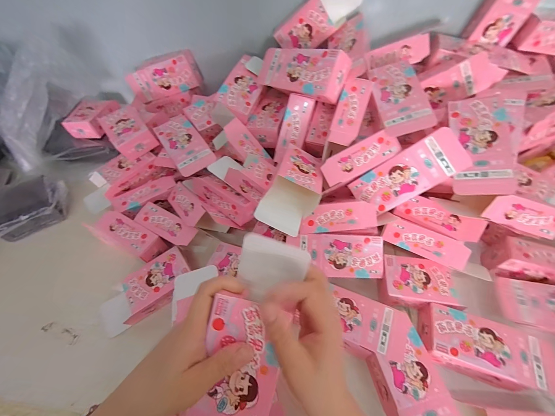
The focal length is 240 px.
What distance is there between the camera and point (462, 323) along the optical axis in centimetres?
35.7

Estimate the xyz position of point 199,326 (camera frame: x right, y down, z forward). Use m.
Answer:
(-0.069, 0.105, 0.215)

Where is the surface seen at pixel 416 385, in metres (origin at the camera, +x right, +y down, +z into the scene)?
(0.182, 0.232, 0.317)

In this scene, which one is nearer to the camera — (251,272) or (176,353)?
(176,353)

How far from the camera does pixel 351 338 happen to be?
1.157 feet

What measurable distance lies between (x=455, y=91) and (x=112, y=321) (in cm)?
73.4

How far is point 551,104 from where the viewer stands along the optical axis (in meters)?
0.43

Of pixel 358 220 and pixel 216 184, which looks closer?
pixel 358 220

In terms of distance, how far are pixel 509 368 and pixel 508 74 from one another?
0.48 m

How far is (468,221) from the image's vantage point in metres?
0.38

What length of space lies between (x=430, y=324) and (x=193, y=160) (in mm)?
469

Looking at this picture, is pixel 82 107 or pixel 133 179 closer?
pixel 133 179

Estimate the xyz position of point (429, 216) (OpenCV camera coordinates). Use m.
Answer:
(0.256, 0.014, 0.407)

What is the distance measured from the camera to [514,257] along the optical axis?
389 mm

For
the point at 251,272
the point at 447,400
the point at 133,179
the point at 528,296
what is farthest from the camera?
the point at 133,179

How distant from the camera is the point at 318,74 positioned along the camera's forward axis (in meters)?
0.40

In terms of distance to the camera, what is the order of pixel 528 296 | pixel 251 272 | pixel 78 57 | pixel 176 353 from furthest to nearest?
pixel 78 57, pixel 528 296, pixel 251 272, pixel 176 353

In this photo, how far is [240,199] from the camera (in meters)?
0.42

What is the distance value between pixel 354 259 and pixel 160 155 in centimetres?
45.2

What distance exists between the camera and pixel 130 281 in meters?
0.41

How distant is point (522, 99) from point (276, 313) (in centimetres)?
53.3

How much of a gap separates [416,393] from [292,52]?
21.88 inches

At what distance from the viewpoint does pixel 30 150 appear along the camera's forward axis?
55.1 cm
